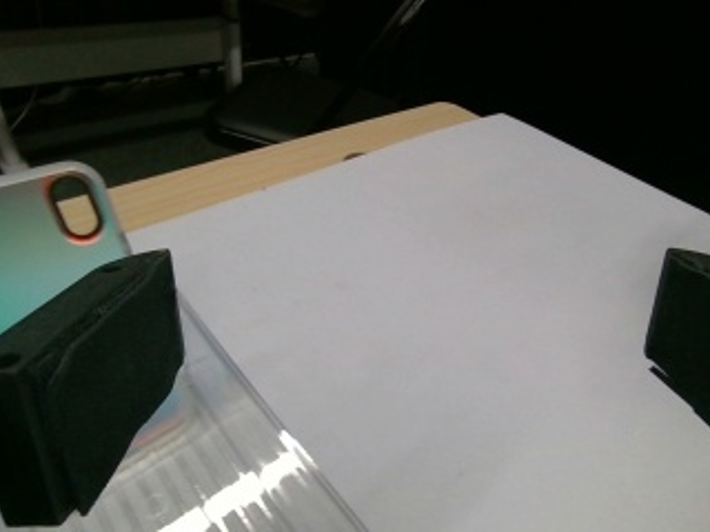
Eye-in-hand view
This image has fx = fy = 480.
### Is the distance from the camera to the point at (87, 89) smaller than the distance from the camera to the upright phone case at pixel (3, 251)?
No

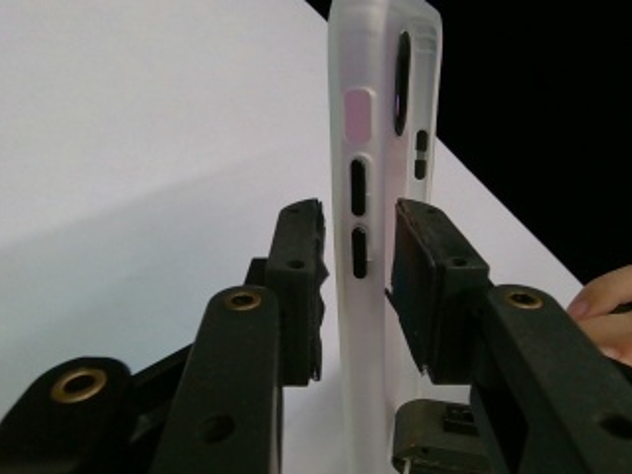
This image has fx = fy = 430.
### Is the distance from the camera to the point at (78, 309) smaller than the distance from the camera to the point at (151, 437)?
No

